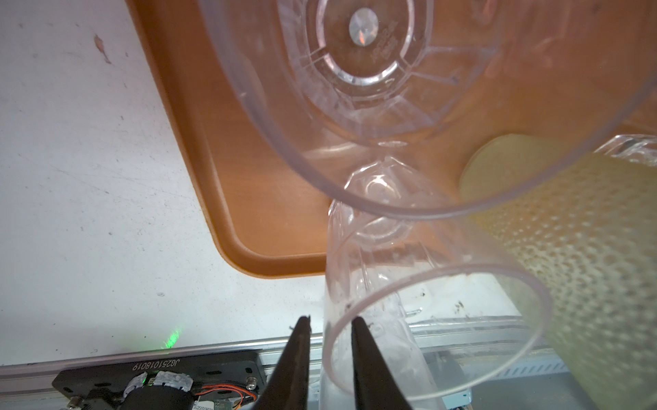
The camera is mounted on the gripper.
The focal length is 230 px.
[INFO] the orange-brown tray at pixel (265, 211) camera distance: 15.6 cm
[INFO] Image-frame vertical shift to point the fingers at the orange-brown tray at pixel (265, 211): up
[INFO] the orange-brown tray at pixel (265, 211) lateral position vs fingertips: 4.2 cm to the left
